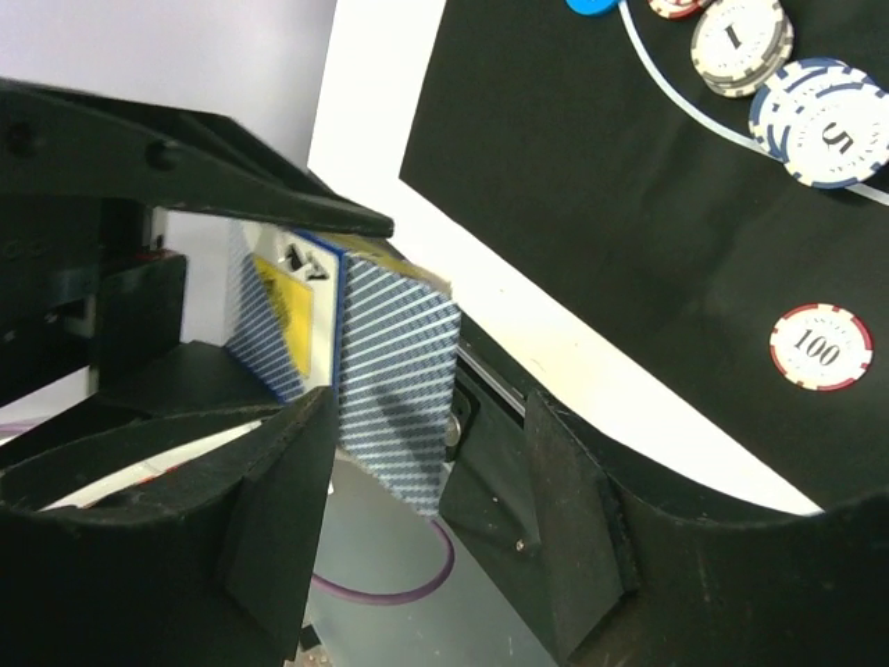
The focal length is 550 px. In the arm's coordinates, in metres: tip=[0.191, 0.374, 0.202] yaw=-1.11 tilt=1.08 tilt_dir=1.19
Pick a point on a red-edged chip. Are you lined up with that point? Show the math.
Red-edged chip: at (823, 346)
Spot straight below the gripper: (430, 400)
Offset right in the image ≈ 0.036 m
Offset up in the image ≈ -0.001 m
Image right, in the arm's axes = (cos(yaw), sin(yaw)) = (cos(-1.11), sin(-1.11)) = (0.445, -0.896)
Image up, in the arm's axes = (-sin(yaw), cos(yaw)) = (0.896, 0.445)
Move = offset right * image right + offset up * image up = 0.036 * (0.445, -0.896) + (-0.001) * (0.896, 0.445) = (0.015, -0.033) m
Target = tip + move = (0.191, 0.374) + (0.015, -0.033) = (0.206, 0.341) m
Length of the move = sqrt(0.015^2 + (-0.033)^2) = 0.036 m
Lined up (within 0.02 m)? 0.036 >= 0.02, so no
